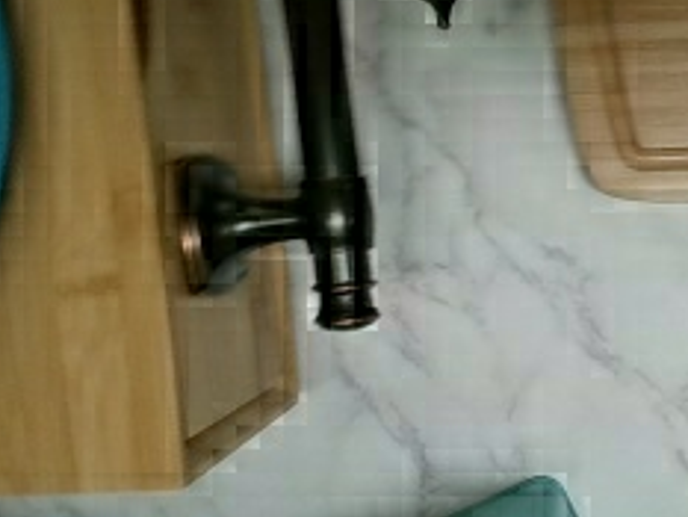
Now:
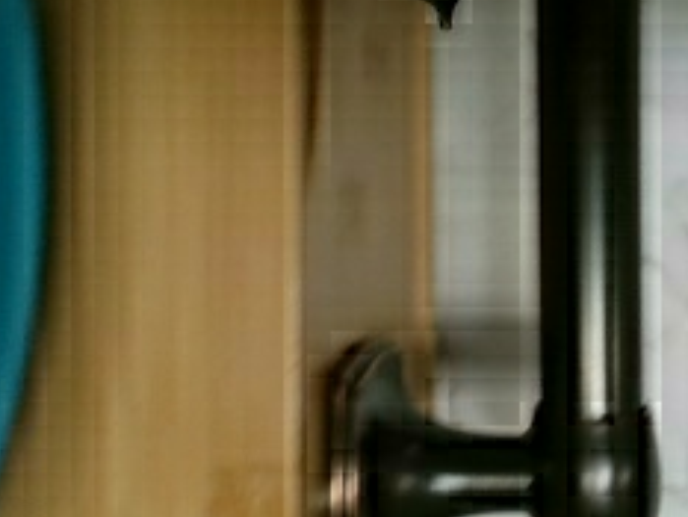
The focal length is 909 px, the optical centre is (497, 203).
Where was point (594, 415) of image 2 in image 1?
[331, 178]
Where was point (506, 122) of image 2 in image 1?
hidden
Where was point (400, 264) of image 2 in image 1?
[242, 127]
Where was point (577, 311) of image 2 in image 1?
[313, 122]
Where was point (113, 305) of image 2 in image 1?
[56, 116]
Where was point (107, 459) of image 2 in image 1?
[58, 191]
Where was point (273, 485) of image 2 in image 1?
[139, 196]
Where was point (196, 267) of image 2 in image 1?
[94, 94]
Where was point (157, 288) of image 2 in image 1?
[76, 106]
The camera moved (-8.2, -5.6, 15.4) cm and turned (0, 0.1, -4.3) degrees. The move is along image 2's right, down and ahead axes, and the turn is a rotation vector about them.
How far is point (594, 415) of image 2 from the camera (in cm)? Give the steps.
In image 1: (331, 178)
Lens distortion: small
With the camera's turn undone = (331, 178) rotated by (0, -0.1, 4.3) degrees = (332, 166)
Parallax in x = 332 - 594 = -262 px
Pixels from centre = 332 - 497 = -165 px
Depth = (focal length * move right - pixels from centre * move ahead) / parallax = (909 * (-8.2) - (-165) * 15.4) / (-262) = (-7453.8 - (-2541)) / (-262) = -4912.8 / (-262) = 18.8 cm
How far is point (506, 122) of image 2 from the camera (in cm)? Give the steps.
In image 1: hidden, so can't triangulate
Depth by eye ~ 27.3 cm
